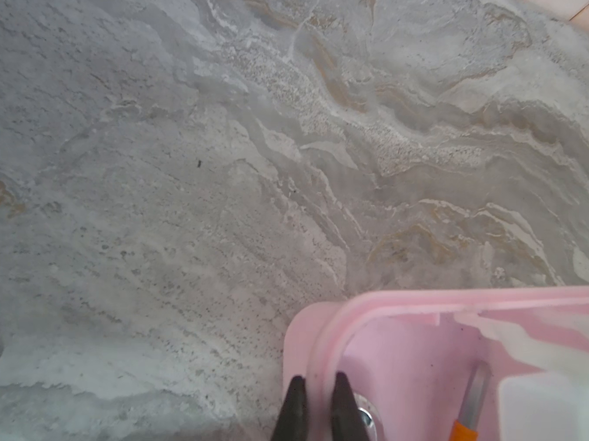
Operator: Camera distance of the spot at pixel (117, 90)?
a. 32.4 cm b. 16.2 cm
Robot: b. 16.2 cm
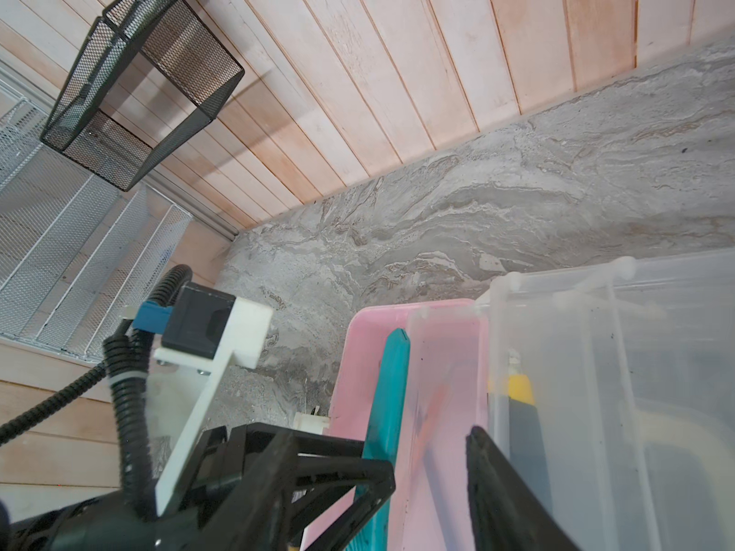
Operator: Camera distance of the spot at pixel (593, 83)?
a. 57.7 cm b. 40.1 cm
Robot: b. 40.1 cm
